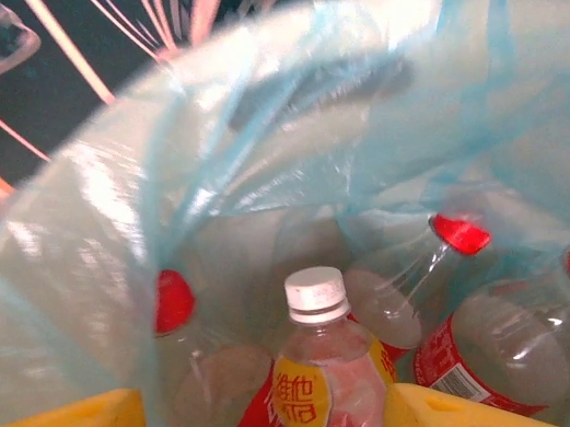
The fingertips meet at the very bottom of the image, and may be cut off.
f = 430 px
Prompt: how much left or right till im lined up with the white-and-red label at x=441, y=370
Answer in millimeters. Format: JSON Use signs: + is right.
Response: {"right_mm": 100}

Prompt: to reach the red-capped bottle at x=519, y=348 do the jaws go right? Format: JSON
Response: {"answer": true}

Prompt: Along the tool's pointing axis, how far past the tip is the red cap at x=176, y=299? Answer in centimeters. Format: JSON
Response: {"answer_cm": 10.8}

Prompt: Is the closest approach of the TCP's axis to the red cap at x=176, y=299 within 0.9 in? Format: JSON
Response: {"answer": false}

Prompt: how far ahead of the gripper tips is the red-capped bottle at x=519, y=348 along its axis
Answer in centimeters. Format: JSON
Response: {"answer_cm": 10.0}

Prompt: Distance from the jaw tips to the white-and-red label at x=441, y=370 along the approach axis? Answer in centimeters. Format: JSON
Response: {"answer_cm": 11.1}

